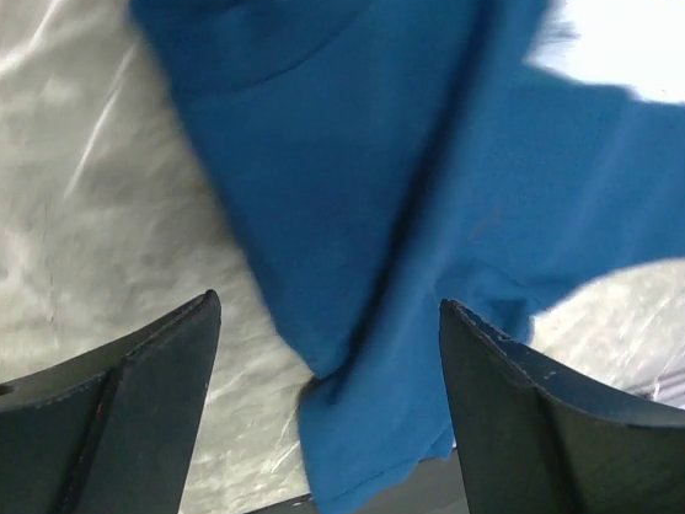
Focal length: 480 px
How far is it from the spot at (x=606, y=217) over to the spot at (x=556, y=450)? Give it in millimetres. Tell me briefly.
Somewhere around 283 millimeters.

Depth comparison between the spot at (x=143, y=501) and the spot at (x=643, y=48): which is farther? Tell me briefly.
I'd go with the spot at (x=643, y=48).

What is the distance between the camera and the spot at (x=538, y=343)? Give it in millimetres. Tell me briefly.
The camera is 350 millimeters from the spot at (x=538, y=343).

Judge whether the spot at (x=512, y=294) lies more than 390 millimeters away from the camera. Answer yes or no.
No

